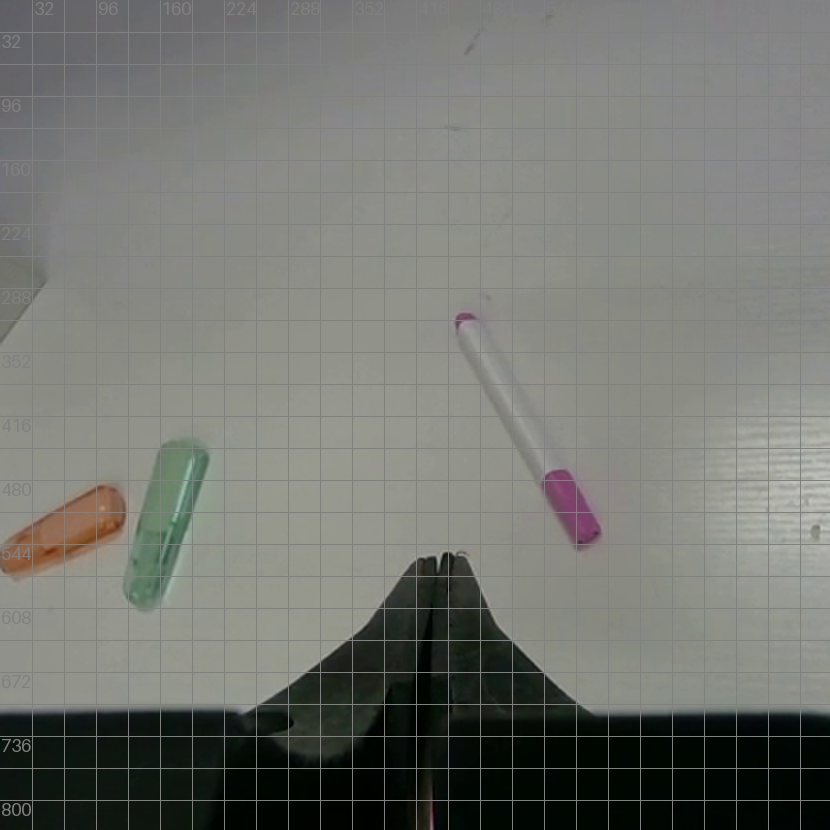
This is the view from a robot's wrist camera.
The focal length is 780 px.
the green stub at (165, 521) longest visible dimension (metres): 0.09
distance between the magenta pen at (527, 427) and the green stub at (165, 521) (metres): 0.19
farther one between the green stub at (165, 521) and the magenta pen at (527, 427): green stub
